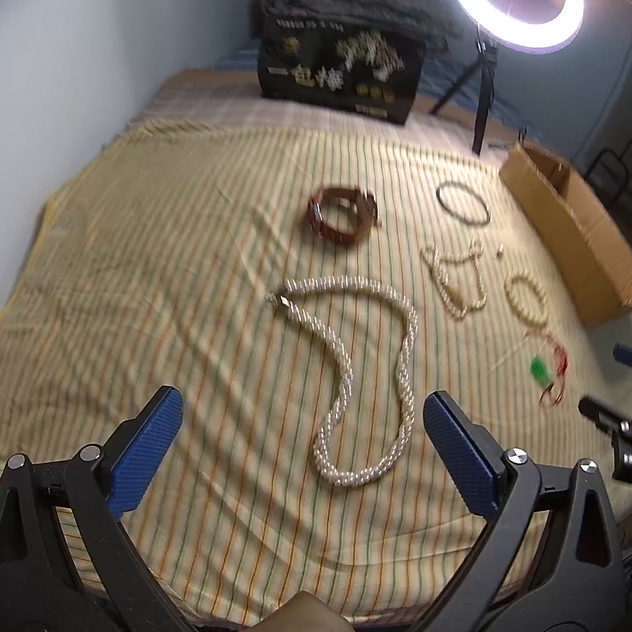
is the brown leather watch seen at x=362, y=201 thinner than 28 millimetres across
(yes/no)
no
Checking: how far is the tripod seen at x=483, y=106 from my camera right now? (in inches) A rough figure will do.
13 inches
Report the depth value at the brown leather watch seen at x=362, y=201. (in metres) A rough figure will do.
0.24 metres
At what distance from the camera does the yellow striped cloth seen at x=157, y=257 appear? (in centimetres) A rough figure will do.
22 centimetres
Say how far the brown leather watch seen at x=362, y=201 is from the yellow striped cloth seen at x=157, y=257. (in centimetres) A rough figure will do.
18 centimetres
